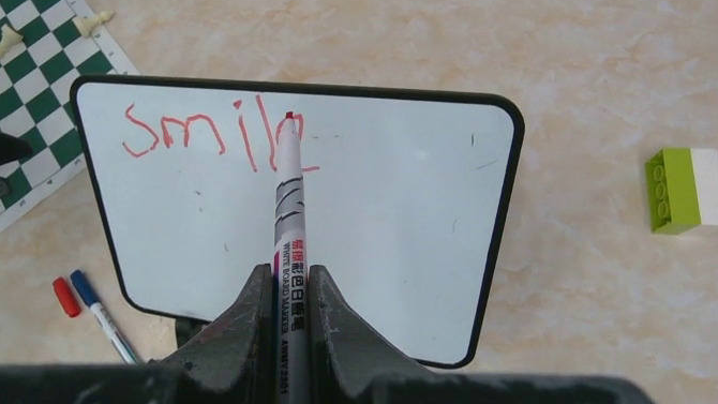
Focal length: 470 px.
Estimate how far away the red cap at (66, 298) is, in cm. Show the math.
Real span ≈ 4.2 cm
Endpoints: (57, 278), (75, 316)
Apparent span = √((75 − 57)² + (316 − 278)²) = 42 px
Depth = focal length × real span / apparent span = 470 × 4.2 / 42 = 47.0 cm
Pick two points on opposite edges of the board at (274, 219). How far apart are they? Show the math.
Real span ≈ 29.6 cm
Endpoints: (101, 210), (500, 232)
Apparent span = √((500 − 101)² + (232 − 210)²) = 400 px
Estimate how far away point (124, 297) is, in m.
0.408
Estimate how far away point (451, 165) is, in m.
0.278
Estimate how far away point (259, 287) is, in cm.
11.4
